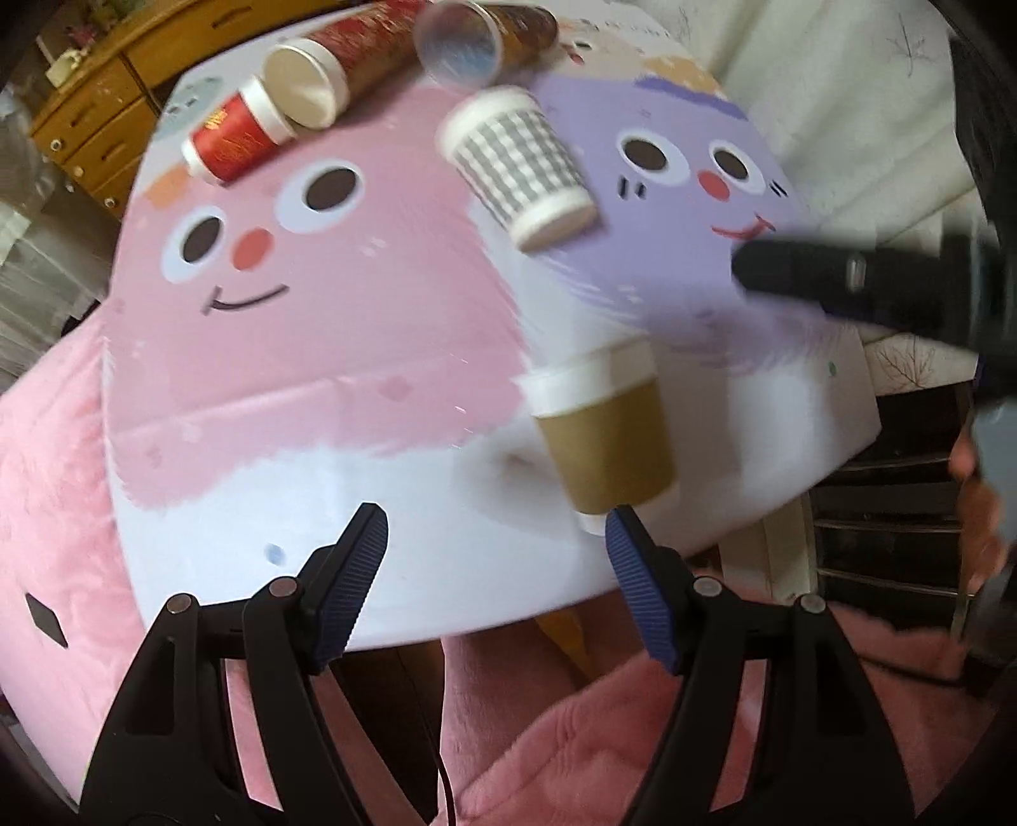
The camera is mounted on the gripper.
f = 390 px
### If the photo were mistakenly rotated 180 degrees and then flipped left-to-right, which side of centre would the tall red patterned cup at <309, 93> be on, left or right?
left

### If the small red cup at <245, 130> slid steadily leftward across the picture while the brown cup at <598, 411> stayed put, would their side-to-side gap shrink at first?
no

### To push the brown cup at <598, 411> toward the tall red patterned cup at <309, 93>, should I put my hand on the right or left side of the brown cup at <598, 411>, as seen from the camera?
right

### If the robot shifts sideways to the camera's left, does it go toward or away from the small red cup at <245, 130>?
toward

### In pixel coordinates where y counts downward from the top row, which of the tall red patterned cup at <309, 93> or the brown cup at <598, 411> has the smaller y value?
the tall red patterned cup

### Compared with the brown cup at <598, 411>, does the small red cup at <245, 130> have more room between it and the photo's bottom edge?
yes

